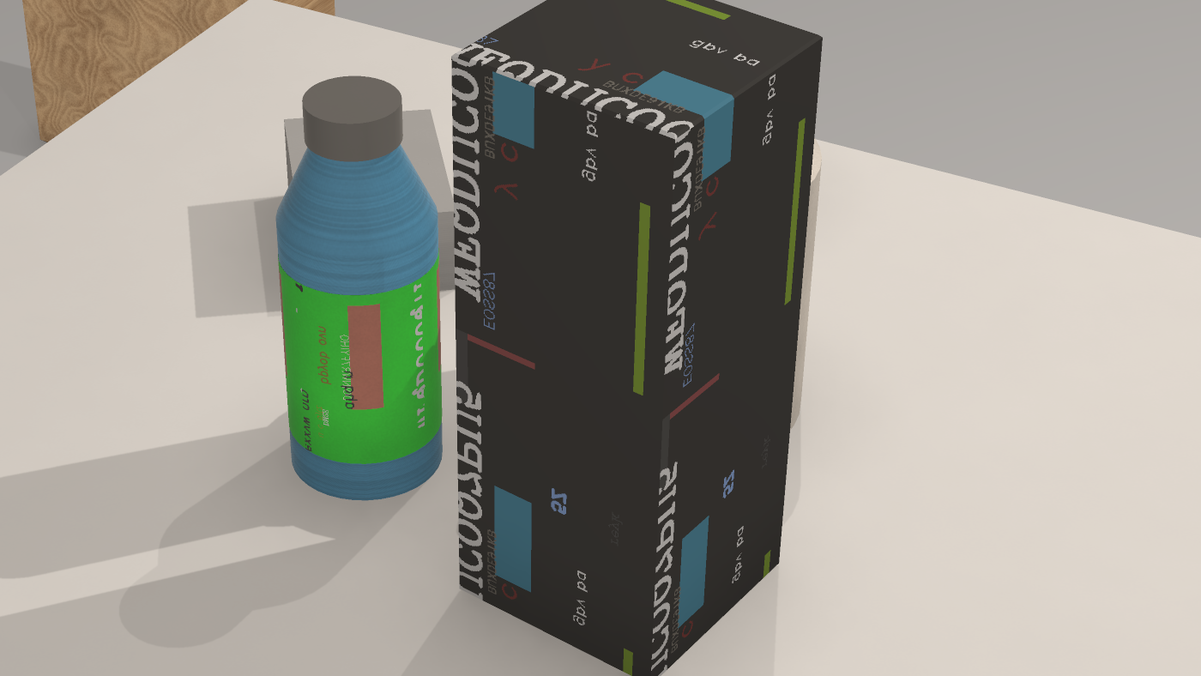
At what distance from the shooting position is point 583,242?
0.635m

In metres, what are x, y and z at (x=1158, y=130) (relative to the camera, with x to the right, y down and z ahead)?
(0.555, -0.206, 2.370)

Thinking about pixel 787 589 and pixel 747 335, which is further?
pixel 787 589

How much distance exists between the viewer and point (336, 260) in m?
0.722

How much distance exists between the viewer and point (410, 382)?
75.5 cm

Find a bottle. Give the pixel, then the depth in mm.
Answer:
(360,298), 730 mm

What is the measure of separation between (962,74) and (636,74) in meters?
1.881

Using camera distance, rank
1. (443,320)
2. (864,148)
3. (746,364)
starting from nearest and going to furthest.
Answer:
(746,364)
(443,320)
(864,148)

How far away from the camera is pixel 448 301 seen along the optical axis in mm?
871

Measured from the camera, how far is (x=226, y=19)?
41.48 inches

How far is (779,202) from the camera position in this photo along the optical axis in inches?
25.99

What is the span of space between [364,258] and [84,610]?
0.451 ft

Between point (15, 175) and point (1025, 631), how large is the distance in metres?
0.445

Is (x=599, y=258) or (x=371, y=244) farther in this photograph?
(x=371, y=244)

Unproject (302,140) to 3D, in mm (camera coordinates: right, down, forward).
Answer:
(-113, -75, 899)

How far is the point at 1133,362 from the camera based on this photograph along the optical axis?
2.784 ft

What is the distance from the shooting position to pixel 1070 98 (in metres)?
2.422

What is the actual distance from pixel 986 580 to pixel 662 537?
0.128 meters
